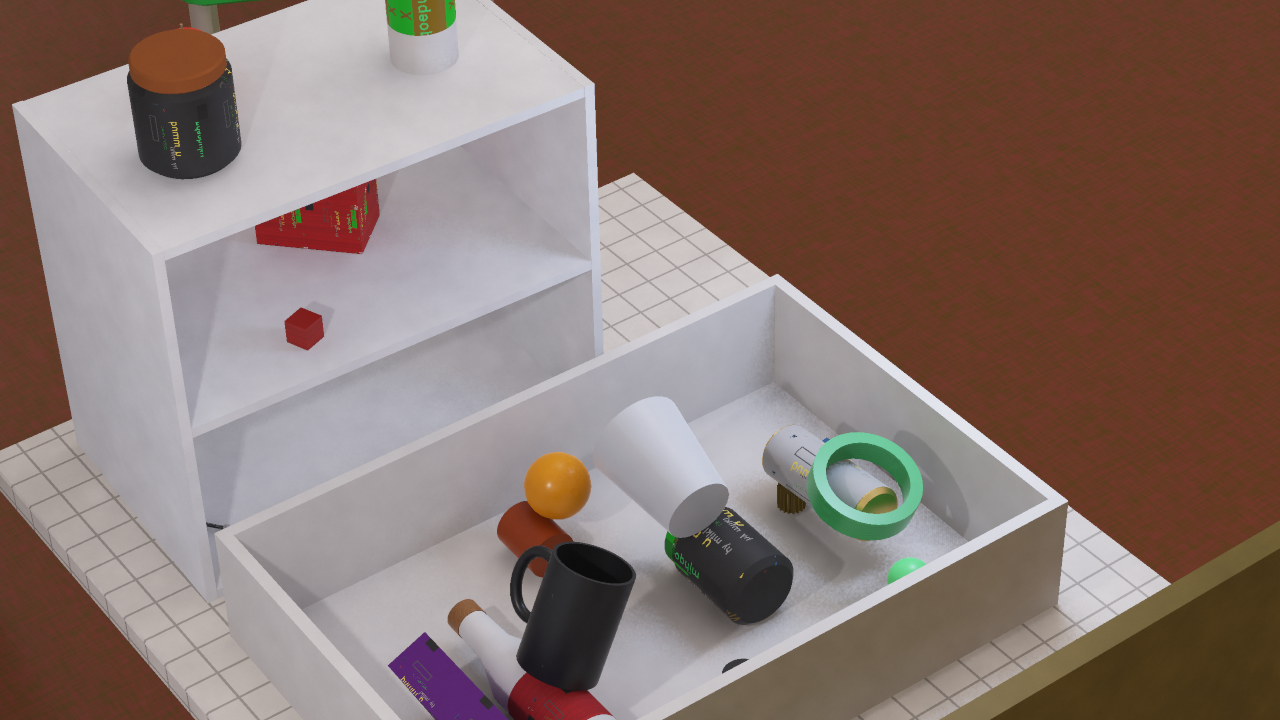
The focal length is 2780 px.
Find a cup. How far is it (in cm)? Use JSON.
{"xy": [661, 466], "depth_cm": 236.9}
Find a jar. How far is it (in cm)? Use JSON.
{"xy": [183, 104], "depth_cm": 224.0}
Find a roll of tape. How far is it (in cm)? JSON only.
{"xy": [850, 516], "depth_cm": 238.6}
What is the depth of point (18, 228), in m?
4.050
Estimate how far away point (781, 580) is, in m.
2.393
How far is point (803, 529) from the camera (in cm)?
250.5
